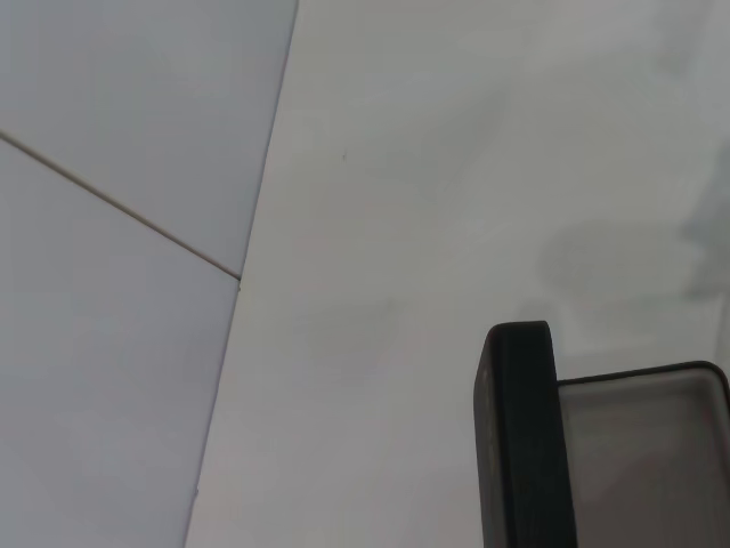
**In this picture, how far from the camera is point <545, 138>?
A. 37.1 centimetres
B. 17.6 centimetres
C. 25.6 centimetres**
A. 37.1 centimetres

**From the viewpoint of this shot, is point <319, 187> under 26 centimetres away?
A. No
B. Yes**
A. No

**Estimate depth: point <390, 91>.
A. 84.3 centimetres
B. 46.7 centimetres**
B. 46.7 centimetres

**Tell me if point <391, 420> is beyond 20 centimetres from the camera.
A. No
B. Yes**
B. Yes

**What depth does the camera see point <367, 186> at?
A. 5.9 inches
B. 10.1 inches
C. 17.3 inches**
C. 17.3 inches

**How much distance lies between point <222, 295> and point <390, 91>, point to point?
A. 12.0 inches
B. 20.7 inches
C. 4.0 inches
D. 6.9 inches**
D. 6.9 inches

